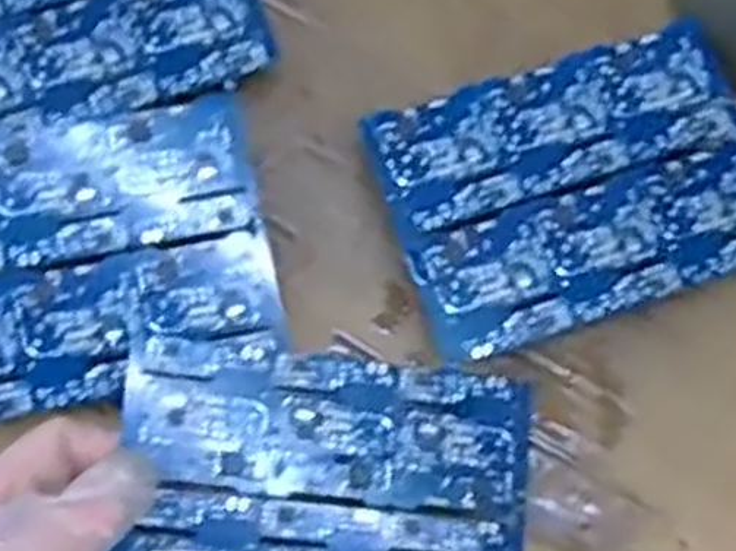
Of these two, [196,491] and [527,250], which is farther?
[527,250]

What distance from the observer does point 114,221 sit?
356mm

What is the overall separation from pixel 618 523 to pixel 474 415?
0.220 feet

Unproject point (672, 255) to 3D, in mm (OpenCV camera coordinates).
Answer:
(108, -7, 377)

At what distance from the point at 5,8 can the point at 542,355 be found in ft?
0.76

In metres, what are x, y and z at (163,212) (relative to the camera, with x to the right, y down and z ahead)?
(-0.071, -0.021, 0.359)

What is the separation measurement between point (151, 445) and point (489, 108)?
0.563 ft

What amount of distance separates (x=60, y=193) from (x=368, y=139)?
0.11 m

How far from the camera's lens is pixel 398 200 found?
0.38 m

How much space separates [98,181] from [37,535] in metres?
0.12

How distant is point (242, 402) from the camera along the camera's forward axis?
333 millimetres

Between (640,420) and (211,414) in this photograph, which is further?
(640,420)

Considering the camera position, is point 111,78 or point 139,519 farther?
point 111,78

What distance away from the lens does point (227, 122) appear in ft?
1.21

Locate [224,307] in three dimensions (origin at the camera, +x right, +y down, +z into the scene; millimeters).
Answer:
(-49, 11, 355)

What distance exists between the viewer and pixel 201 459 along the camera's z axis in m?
0.33

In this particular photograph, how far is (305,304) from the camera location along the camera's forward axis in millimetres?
378

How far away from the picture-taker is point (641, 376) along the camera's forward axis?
0.39 meters

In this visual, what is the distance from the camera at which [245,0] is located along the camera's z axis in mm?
391

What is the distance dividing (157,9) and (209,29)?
0.02 meters

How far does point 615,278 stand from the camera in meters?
0.37
